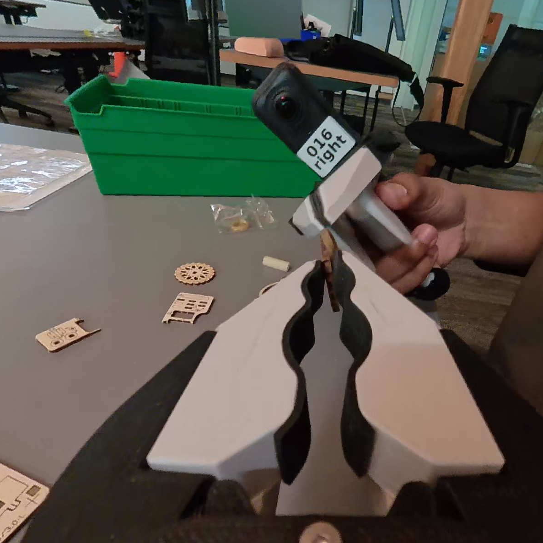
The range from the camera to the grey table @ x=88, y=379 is 24.5 cm.
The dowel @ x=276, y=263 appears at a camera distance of 35.8 cm.
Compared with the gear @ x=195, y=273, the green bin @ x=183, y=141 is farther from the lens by 11.2 cm.
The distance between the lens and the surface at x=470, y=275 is 177.2 cm.
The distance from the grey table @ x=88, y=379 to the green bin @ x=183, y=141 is 30.4 cm.
